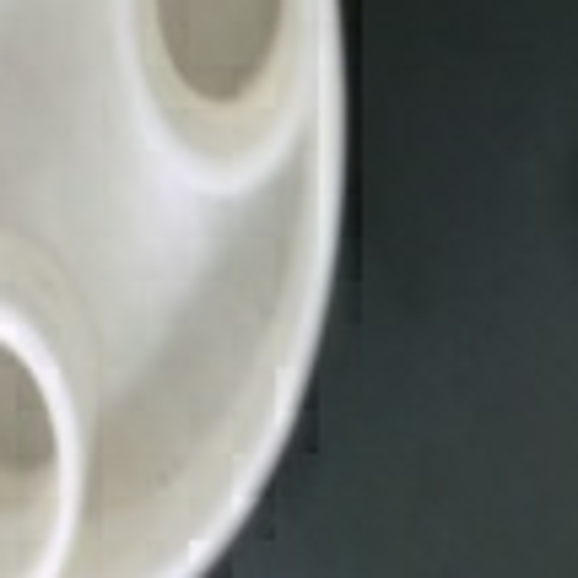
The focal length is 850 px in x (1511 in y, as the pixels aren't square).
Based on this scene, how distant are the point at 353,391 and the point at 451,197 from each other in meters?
0.029

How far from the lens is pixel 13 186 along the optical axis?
6.07 inches

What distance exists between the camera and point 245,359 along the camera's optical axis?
15.7 cm

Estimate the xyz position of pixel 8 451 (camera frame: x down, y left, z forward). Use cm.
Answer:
(1.8, 5.4, 16.5)

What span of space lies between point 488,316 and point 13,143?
0.093 meters

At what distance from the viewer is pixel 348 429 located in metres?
0.173

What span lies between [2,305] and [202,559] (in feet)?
0.130

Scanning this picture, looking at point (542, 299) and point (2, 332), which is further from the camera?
point (542, 299)

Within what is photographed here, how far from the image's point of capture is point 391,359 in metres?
0.171

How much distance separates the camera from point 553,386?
0.174m

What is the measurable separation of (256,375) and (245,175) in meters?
0.027

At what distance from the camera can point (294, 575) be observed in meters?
0.178

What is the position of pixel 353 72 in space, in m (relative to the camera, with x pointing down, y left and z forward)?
(-0.023, -0.012, 0.162)

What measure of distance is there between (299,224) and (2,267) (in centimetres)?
5.0

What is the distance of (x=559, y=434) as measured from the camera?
0.578ft

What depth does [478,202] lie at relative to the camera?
0.167m

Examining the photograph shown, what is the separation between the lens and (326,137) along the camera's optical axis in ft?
0.436

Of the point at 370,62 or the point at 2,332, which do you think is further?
the point at 370,62

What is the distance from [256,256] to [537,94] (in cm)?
5.8

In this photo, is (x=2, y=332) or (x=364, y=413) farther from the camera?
(x=364, y=413)

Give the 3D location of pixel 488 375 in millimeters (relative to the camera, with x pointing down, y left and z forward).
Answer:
(10, -40, 173)
